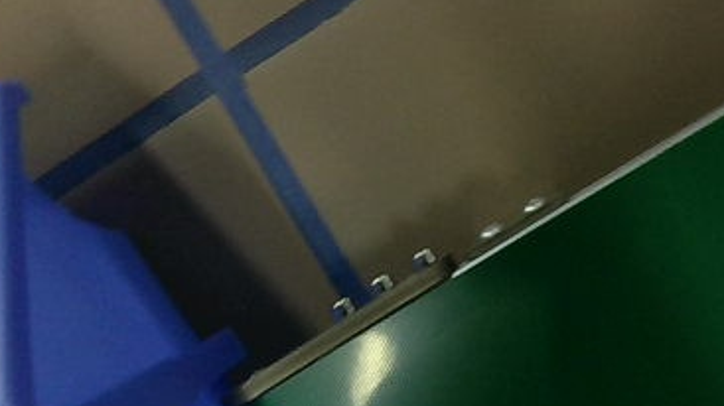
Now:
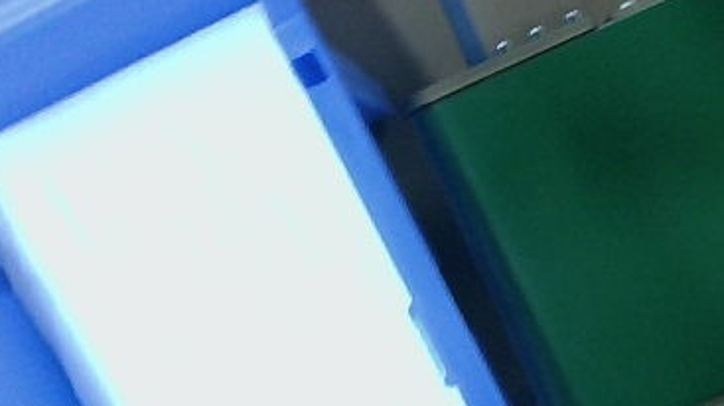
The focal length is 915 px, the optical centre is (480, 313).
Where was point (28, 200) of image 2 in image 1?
out of view
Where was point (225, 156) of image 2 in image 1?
out of view
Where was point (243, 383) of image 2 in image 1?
out of view
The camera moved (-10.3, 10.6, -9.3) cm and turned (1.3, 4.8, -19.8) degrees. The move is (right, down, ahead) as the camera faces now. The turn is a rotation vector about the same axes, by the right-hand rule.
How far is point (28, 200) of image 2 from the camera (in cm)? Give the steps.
In image 1: out of view, so can't triangulate
Estimated depth ≈ 39.6 cm
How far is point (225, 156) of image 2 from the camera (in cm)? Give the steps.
In image 1: out of view, so can't triangulate
Estimated depth ≈ 38.9 cm
